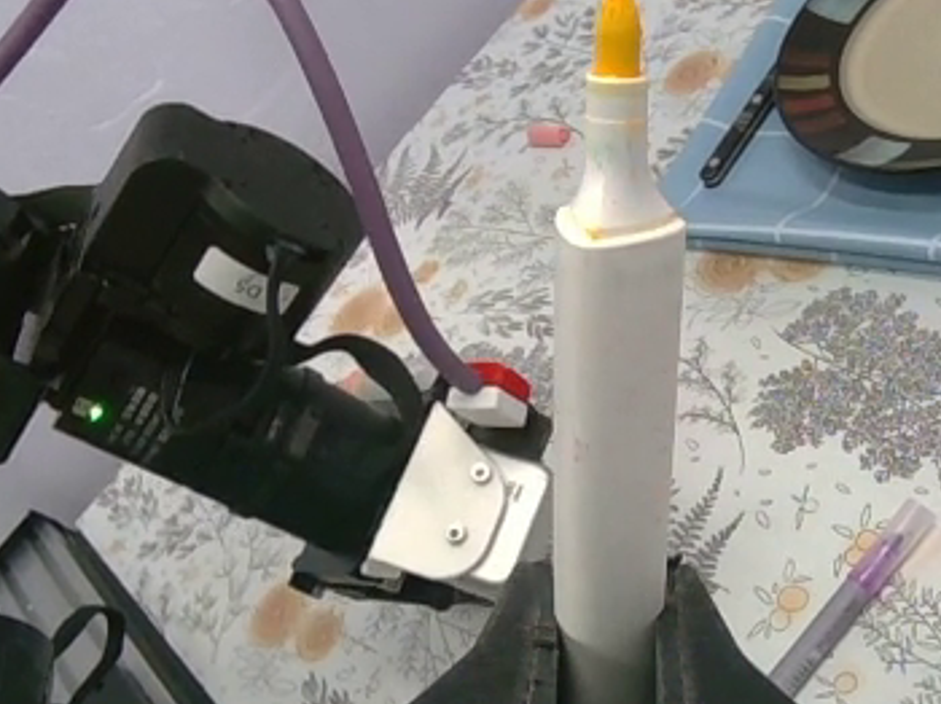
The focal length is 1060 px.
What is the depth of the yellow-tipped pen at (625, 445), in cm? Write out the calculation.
True size ≈ 1.2 cm
Edge pixels: (552, 444), (673, 447)
Size in the image = √((673 - 552)² + (447 - 444)²) = 121 px
Distance = focal length × true size / size in the image = 1060 × 1.2 / 121 = 10.5 cm
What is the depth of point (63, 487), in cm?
76.9
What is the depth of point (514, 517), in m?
0.317
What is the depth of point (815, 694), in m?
0.386
